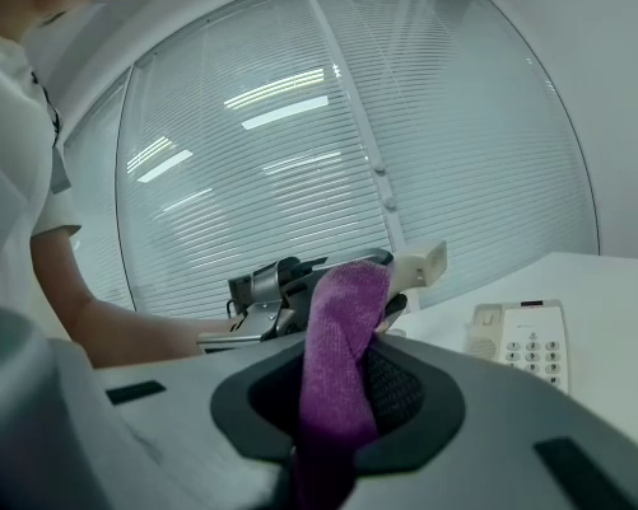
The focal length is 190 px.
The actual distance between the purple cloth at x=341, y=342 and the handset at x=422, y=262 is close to 0.15 m.
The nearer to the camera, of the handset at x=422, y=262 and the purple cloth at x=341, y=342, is the purple cloth.
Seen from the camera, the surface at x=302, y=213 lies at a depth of 0.56 m.
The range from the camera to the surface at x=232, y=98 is 0.55 m.
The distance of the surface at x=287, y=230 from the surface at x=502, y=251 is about 0.73 m.
